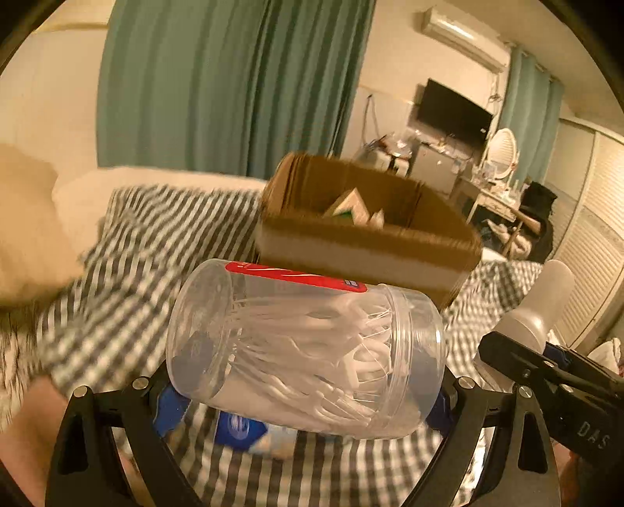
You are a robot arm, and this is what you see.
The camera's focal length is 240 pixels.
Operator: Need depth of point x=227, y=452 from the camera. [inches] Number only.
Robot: 6.6
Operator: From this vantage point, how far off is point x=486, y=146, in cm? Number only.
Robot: 150.6
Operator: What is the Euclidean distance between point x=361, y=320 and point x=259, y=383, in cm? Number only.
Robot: 4.1
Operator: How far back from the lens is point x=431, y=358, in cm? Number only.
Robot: 7.3
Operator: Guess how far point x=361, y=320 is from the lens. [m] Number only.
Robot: 0.081
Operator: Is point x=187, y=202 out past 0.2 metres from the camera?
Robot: yep
